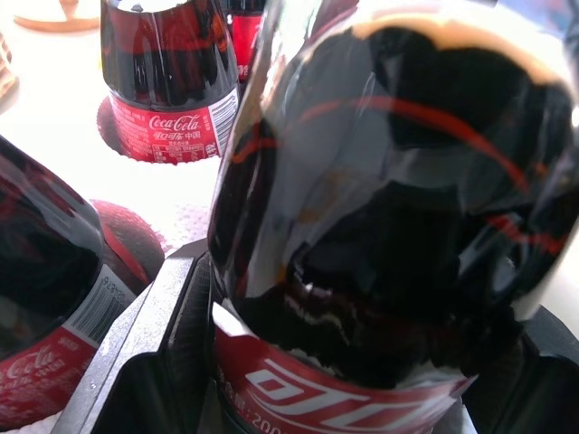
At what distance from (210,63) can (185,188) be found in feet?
0.140

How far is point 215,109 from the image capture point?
0.126 metres

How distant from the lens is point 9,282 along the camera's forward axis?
6.4 cm

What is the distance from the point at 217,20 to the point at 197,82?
21 mm

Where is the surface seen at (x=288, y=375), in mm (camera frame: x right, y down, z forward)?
(0, 25, 57)

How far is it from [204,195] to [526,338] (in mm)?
97

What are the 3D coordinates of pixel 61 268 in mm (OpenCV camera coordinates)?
(-45, 10, 70)

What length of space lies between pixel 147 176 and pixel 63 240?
55mm

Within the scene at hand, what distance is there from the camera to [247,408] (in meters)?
0.065

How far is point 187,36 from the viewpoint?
0.109 meters

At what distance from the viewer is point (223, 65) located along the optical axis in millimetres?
122

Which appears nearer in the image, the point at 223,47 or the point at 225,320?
the point at 225,320

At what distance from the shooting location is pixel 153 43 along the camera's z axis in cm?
10.6

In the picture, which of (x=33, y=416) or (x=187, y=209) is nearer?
(x=33, y=416)

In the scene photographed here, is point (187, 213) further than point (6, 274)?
Yes

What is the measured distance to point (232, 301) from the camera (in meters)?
0.060

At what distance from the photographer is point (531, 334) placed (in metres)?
0.062

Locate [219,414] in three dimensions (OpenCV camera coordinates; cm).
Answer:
(-1.5, 4.2, 7.6)

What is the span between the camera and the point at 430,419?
64 millimetres

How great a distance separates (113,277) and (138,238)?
2.7cm

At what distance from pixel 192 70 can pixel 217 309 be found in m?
0.084
